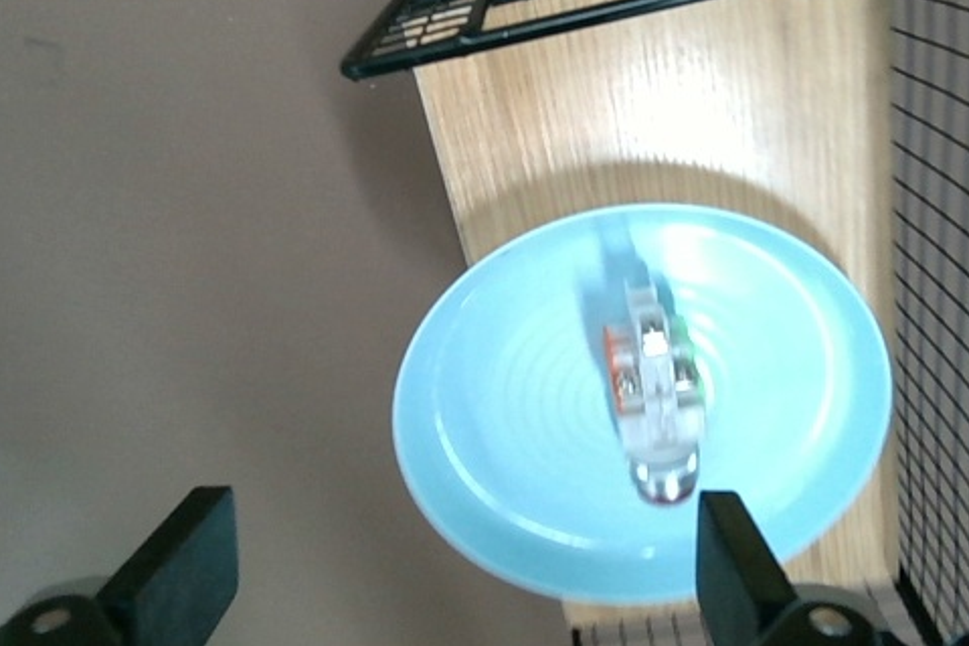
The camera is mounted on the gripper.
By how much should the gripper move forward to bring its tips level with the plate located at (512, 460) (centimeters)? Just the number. 15.7
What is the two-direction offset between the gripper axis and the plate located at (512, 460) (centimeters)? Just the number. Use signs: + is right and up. 0.9, -4.4
